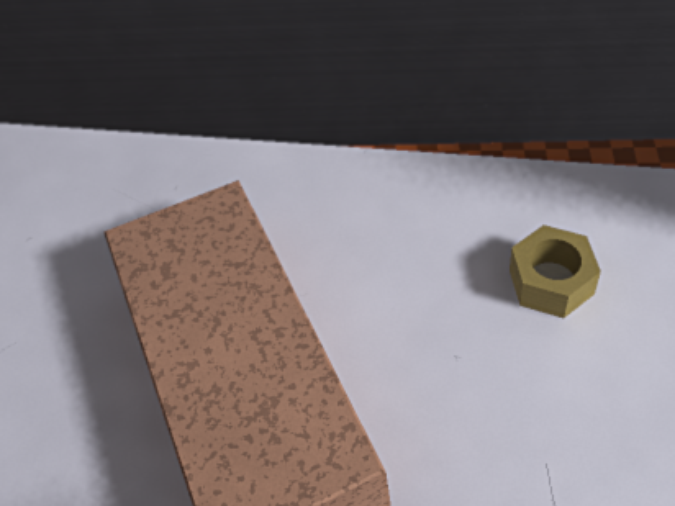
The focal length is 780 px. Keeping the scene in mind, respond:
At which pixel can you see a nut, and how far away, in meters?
(561, 254), 0.262 meters

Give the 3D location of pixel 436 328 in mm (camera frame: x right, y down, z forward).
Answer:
(33, 25, 257)

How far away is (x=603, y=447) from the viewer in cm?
22.7

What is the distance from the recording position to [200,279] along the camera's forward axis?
24.6 centimetres

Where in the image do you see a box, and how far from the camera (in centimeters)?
[243, 385], 22.2 centimeters

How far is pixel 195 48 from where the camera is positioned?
68.5 cm

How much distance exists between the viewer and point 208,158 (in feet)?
1.036

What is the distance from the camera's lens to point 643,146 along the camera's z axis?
0.296 m

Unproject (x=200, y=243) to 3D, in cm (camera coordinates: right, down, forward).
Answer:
(-4.4, -0.3, 25.4)

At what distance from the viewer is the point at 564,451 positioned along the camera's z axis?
22.8cm

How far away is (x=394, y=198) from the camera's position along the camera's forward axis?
0.293 m

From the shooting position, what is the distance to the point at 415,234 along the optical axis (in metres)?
0.281
